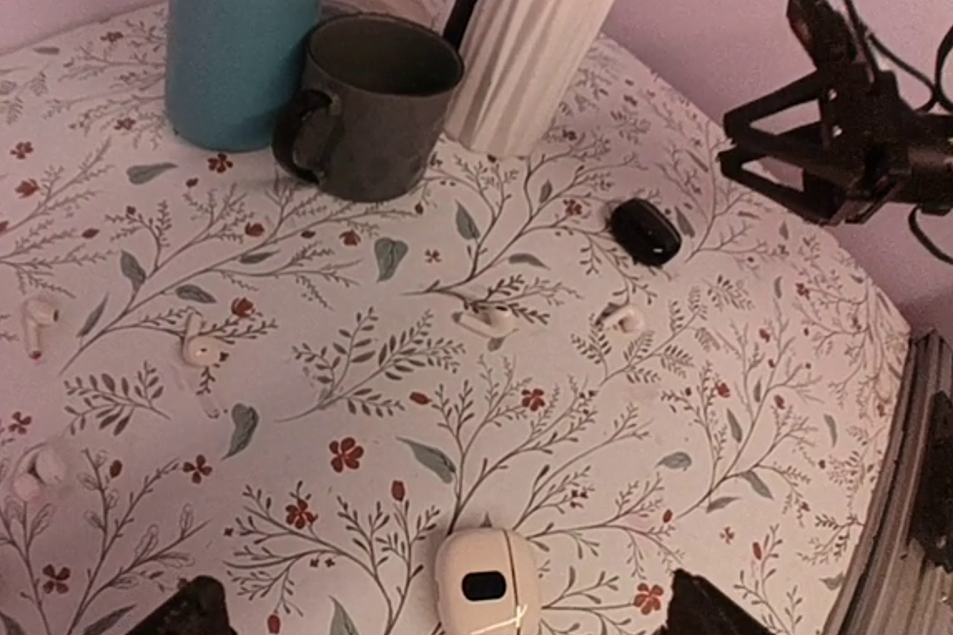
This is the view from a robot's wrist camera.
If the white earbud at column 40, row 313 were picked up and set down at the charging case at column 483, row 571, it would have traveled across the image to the right.
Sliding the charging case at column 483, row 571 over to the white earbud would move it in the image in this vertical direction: up.
